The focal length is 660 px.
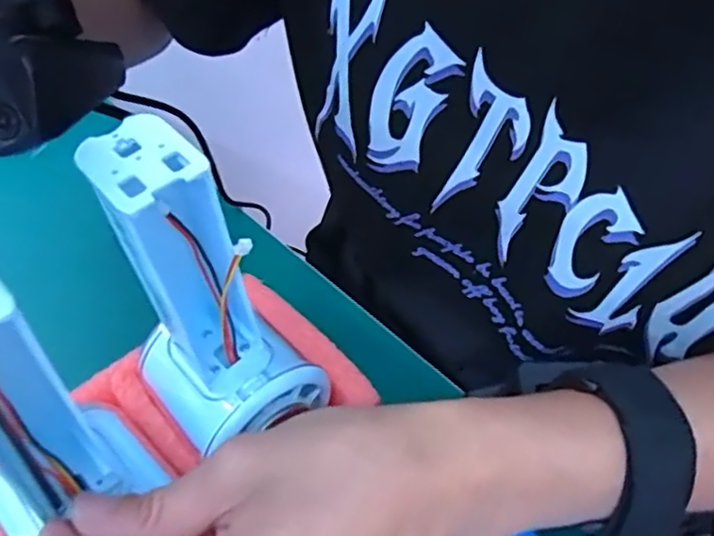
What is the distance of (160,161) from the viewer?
169 millimetres

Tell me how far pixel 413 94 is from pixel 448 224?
6.2 centimetres

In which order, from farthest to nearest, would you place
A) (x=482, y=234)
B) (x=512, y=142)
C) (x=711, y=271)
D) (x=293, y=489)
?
(x=482, y=234), (x=512, y=142), (x=711, y=271), (x=293, y=489)

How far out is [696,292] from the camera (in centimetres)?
24.3

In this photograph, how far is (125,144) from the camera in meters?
0.174

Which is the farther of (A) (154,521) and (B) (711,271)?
(B) (711,271)

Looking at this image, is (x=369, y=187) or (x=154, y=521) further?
(x=369, y=187)

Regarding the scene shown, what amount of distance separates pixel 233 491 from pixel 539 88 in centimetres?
16.7

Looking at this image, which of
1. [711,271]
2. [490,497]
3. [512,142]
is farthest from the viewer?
[512,142]

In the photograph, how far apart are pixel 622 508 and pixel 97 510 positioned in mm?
158

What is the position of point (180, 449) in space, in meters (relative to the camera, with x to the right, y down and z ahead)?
(-0.066, 0.068, 0.246)

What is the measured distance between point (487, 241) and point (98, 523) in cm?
18.7

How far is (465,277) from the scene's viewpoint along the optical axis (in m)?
0.313

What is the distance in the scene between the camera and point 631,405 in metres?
0.208

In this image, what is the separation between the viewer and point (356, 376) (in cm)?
26.5

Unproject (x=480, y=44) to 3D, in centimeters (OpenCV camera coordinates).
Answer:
(4.4, -8.0, 23.7)

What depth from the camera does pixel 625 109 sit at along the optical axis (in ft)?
0.690

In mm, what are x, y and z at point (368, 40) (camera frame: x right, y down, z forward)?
(5, -92, 265)

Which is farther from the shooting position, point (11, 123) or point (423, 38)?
point (423, 38)

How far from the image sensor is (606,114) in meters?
0.220

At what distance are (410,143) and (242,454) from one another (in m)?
0.155

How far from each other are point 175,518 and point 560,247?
0.172 meters

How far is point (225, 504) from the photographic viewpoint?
0.596 feet
